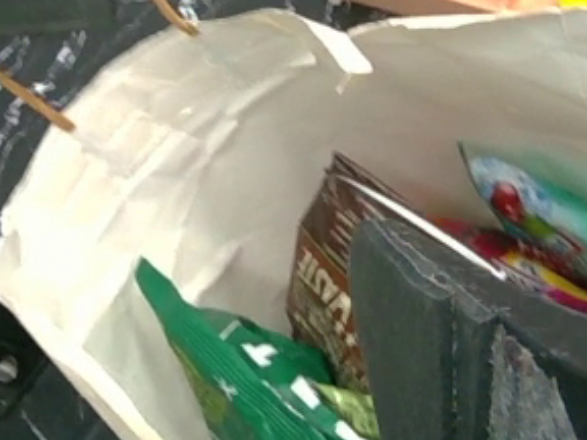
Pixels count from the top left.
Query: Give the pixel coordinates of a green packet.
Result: 298,430
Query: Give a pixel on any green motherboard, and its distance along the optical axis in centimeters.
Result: Can't see any green motherboard.
